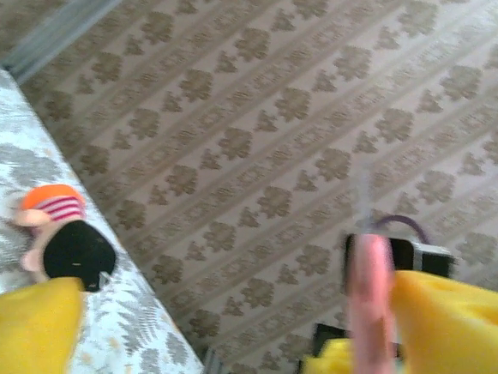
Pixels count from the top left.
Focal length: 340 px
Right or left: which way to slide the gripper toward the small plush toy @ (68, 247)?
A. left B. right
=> A
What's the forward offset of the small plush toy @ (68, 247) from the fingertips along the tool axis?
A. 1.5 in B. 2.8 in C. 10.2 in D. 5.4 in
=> C
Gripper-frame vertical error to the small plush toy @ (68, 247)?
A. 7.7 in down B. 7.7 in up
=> A
